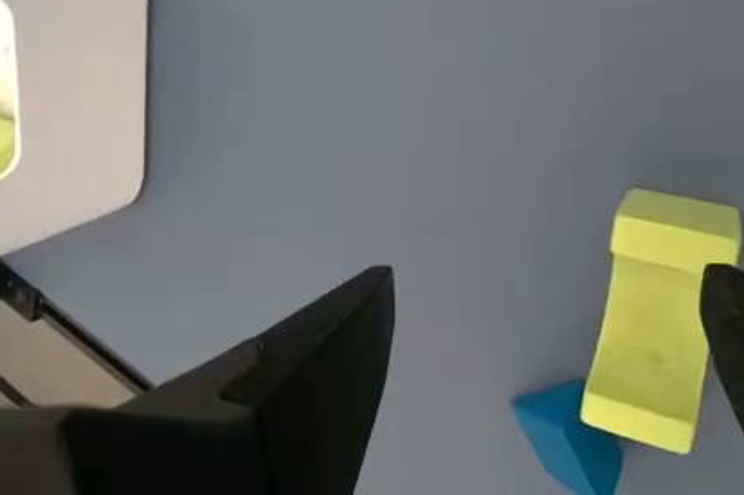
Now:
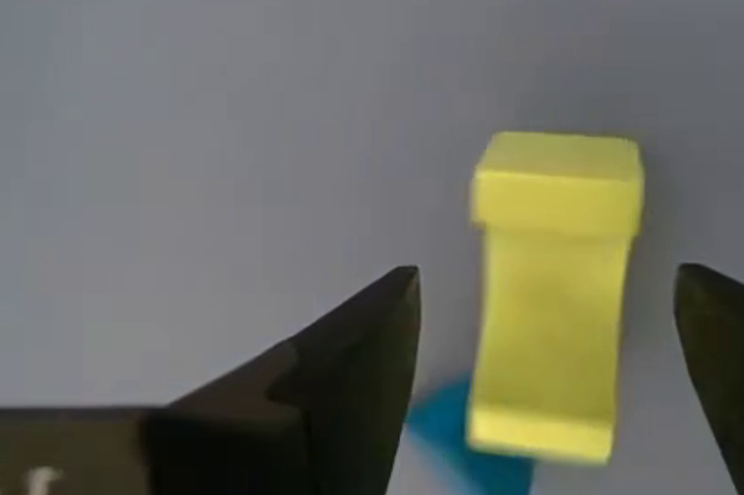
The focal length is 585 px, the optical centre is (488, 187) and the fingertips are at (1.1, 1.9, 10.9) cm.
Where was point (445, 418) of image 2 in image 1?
[564, 404]
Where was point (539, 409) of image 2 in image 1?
[635, 403]
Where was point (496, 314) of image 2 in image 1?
[611, 323]
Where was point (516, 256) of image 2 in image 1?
[634, 281]
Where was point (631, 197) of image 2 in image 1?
[727, 248]
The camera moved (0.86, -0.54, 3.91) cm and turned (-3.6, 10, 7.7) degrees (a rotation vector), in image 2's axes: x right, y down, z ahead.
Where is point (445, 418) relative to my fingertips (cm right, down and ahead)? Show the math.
Match in image 1: (564, 404)
Lens distortion: small
Corrected for the turn = (564, 404) rotated by (3.6, -10, -7.7) degrees = (486, 356)
Disparity in y = 356 − 418 = -62 px
Pixels from centre = 356 − 187 = 169 px
Depth = (focal length × move down − pixels from centre × move ahead) ÷ disparity = (585 × (-0.54) − 169 × 3.91) ÷ (-62) = (-315.9 − 660.79) ÷ (-62) = -976.69 ÷ (-62) = 15.8 cm
Right of the camera = (x − centre x) × depth ÷ focal length = (445 − 488) × 15.8 ÷ 585 = -1.2 cm
Down from the camera = (y − centre y) × depth ÷ focal length = (418 − 187) × 15.8 ÷ 585 = 6.2 cm
Offset = (right, down, depth) − fingertips = (-1.2, 6.2, 15.8) − (1.1, 1.9, 10.9) = (-2.3, 4.3, 4.9) cm
Would the fingertips close on that exact spot? no
